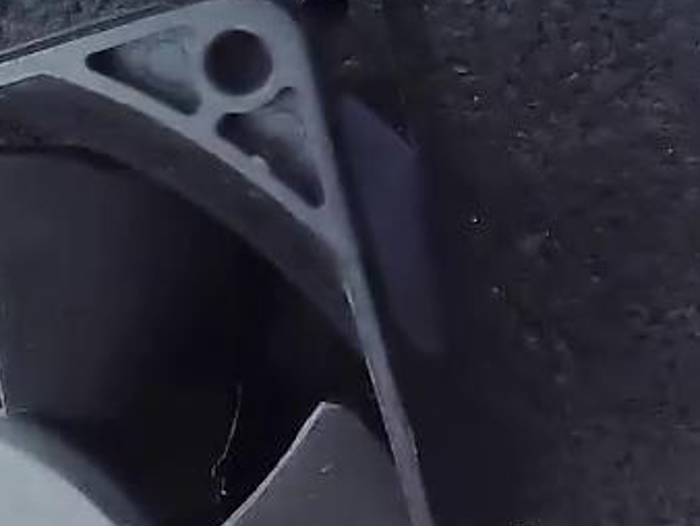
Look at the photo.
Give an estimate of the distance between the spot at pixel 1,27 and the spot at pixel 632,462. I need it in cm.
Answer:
Estimated: 8.0 centimetres.
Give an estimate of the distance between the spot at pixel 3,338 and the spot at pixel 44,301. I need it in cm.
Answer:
Estimated: 0.5 centimetres.
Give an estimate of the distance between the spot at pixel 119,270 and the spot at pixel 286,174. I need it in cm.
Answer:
Estimated: 2.3 centimetres.
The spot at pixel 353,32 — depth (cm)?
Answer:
Around 10.3 centimetres.
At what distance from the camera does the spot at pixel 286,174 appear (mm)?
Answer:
I'd say 76 millimetres.
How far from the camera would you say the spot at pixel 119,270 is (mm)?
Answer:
Its depth is about 92 millimetres.
